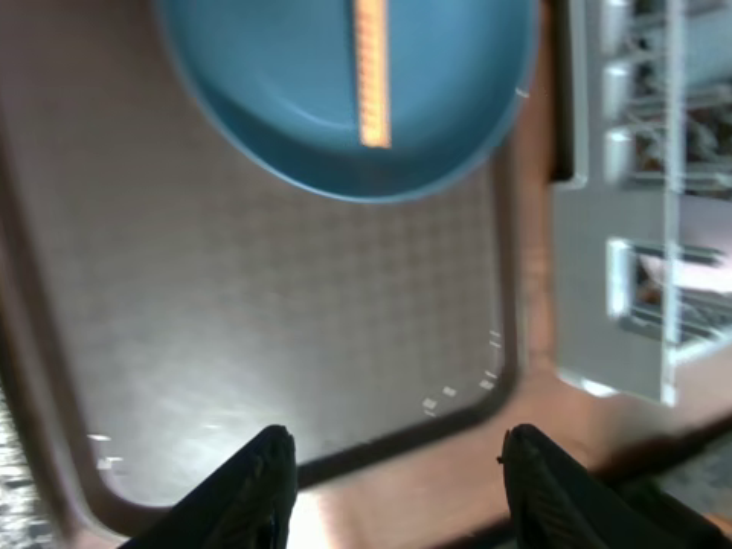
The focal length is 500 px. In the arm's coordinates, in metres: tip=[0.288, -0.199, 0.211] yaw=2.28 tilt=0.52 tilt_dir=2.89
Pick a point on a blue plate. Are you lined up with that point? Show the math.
Blue plate: at (261, 51)
Spot straight below the gripper: (236, 274)
Gap right in the picture ≈ 0.017 m
Gap up in the picture ≈ 0.124 m
Picture right, in the arm's axes = (cos(yaw), sin(yaw)) = (cos(2.28), sin(2.28)) = (-0.651, 0.759)
Picture up, in the arm's axes = (-sin(yaw), cos(yaw)) = (-0.759, -0.651)
Move = gap right × picture right + gap up × picture up = 0.017 × (-0.651, 0.759) + 0.124 × (-0.759, -0.651) = (-0.105, -0.068) m
New position = tip + move = (0.288, -0.199) + (-0.105, -0.068) = (0.183, -0.267) m
Distance to move = √((-0.105)² + (-0.068)²) = 0.125 m
Lined up (within 0.02 m)? 0.125 ≥ 0.02, so no
